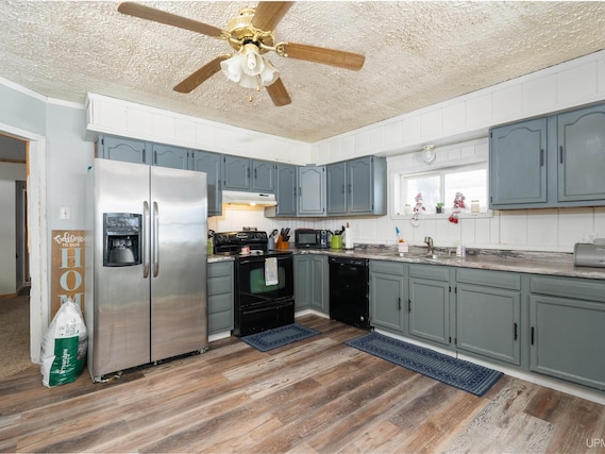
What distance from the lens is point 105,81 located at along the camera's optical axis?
2619 millimetres

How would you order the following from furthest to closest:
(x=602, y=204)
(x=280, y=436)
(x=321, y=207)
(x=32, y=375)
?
1. (x=321, y=207)
2. (x=32, y=375)
3. (x=602, y=204)
4. (x=280, y=436)

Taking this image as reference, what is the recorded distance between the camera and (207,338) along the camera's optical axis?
304 cm

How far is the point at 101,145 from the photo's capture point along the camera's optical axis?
2.93 m

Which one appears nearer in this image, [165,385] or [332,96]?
[165,385]

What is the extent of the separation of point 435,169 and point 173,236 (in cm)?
296

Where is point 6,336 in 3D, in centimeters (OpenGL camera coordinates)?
(-333, -123, -350)

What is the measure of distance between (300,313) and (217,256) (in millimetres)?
1459

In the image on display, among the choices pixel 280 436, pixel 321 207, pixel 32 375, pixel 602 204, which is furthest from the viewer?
pixel 321 207

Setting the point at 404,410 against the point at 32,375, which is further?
the point at 32,375

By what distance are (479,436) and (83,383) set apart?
9.32 feet

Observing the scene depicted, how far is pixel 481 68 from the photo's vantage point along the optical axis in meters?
2.42

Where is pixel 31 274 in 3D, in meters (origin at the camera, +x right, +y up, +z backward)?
(-2.53, -0.45, -2.89)

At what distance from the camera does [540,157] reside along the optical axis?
247 cm

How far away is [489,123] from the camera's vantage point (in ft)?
8.93

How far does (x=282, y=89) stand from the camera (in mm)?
2053

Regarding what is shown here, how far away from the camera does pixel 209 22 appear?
1908 mm

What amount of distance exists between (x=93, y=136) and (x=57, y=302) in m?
1.66

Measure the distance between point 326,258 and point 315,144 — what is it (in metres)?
1.78

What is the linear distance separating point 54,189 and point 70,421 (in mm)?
2142

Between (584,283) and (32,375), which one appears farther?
(32,375)

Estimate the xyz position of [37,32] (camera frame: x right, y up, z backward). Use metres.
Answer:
(-1.69, 1.24, -1.98)

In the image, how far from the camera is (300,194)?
4501 mm
